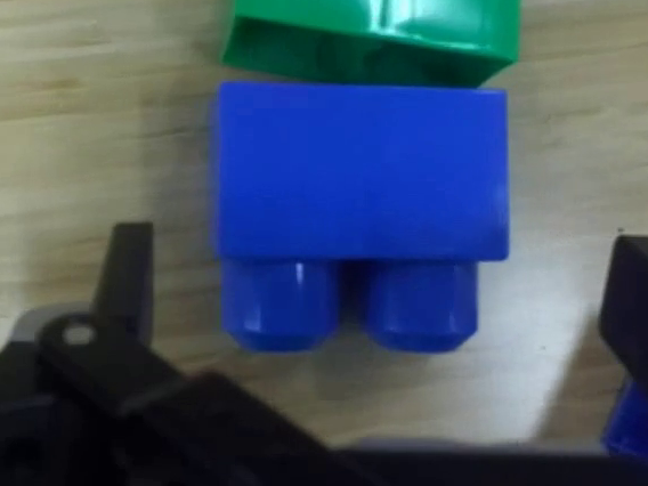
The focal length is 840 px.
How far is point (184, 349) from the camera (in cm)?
20.0
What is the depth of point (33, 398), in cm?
11.0
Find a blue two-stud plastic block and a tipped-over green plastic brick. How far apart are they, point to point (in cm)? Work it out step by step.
Blue two-stud plastic block: pixel (358, 178), depth ≈ 17.6 cm
Tipped-over green plastic brick: pixel (404, 18), depth ≈ 17.8 cm
Gap across the image ≈ 3.5 cm
Depth gap = 17.8 - 17.6 = 0.2 cm
Total distance = sqrt(gap across the image^2 + depth gap^2) = sqrt(3.5^2 + 0.2^2) = 3.5 cm
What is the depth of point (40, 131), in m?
0.200
